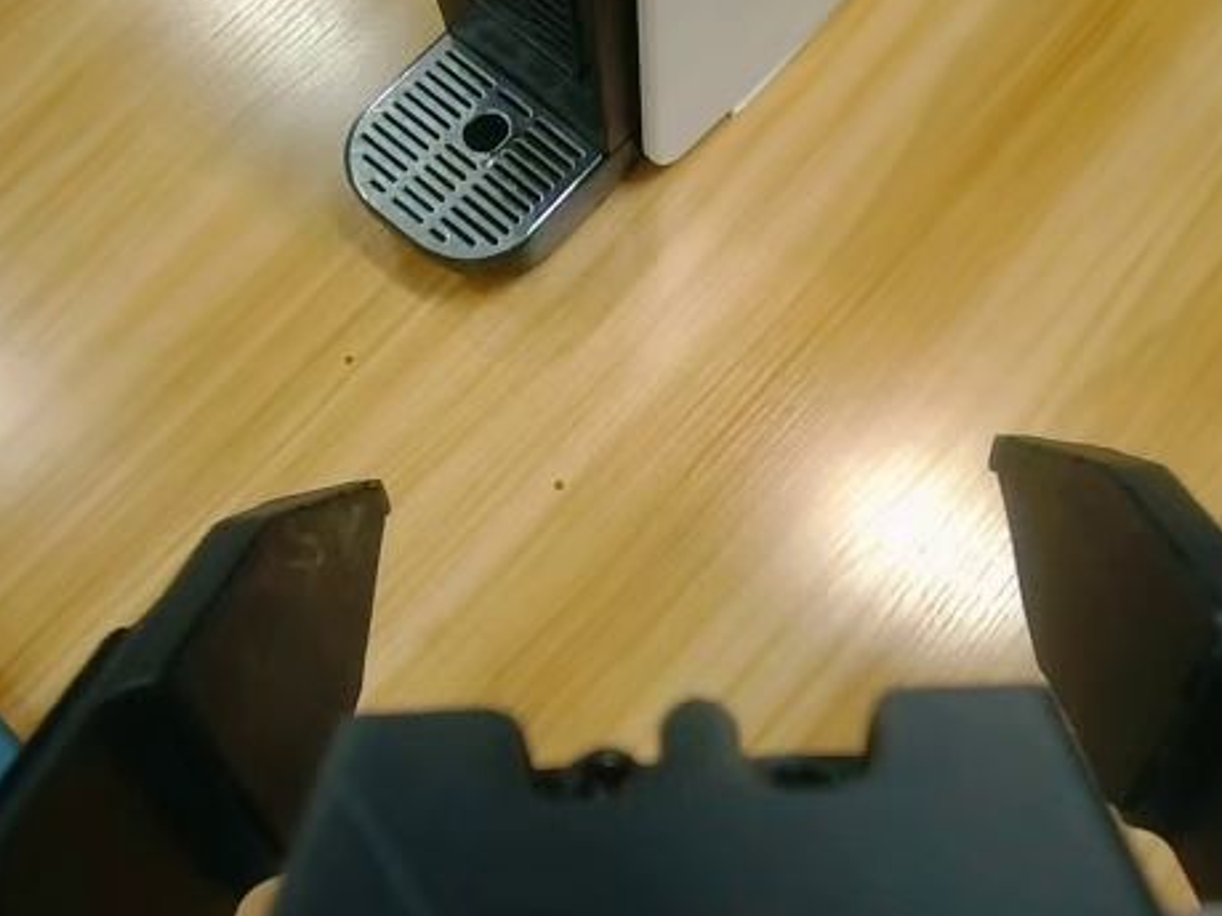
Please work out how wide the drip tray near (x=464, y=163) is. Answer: 89 millimeters.
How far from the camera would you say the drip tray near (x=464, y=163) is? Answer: 305 millimeters.
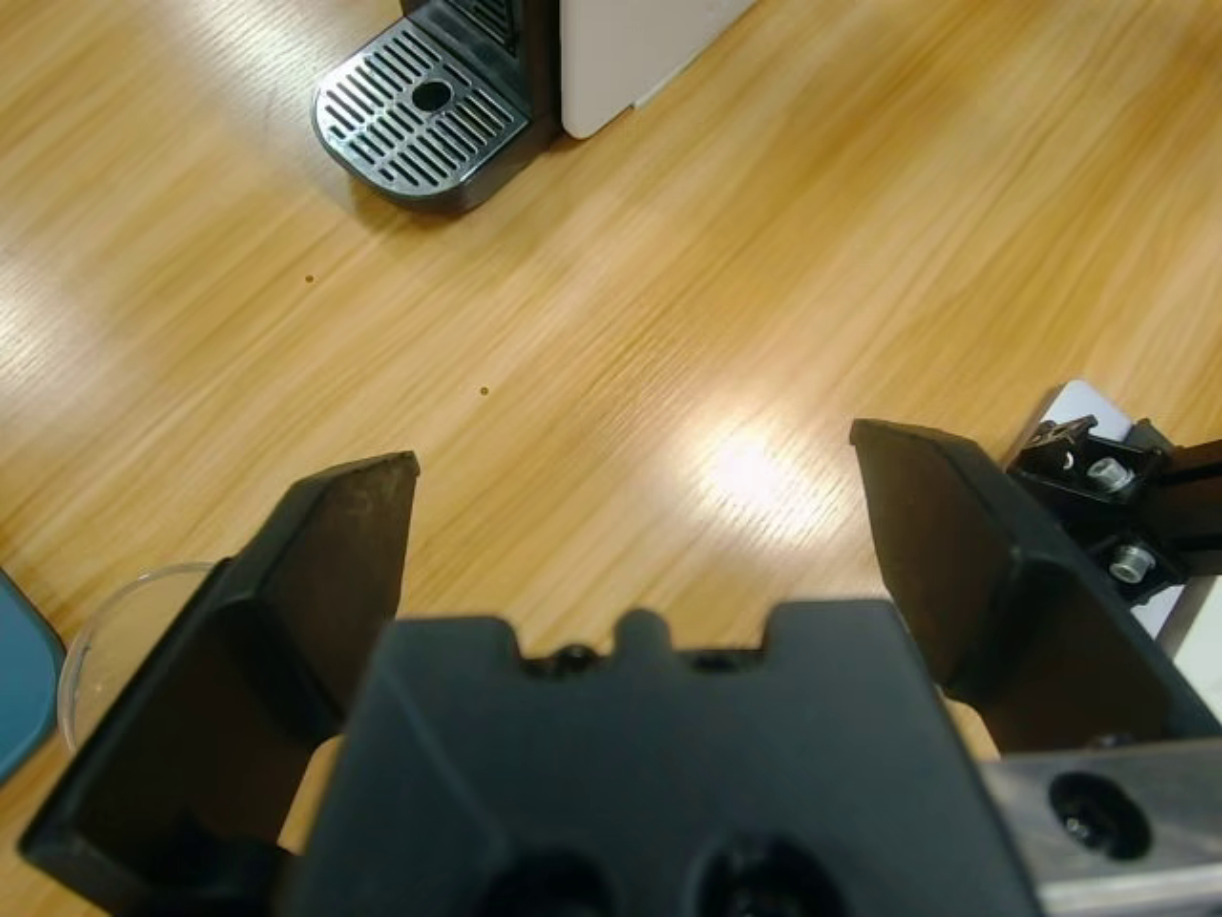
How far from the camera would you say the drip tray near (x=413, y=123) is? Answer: 263 millimeters.
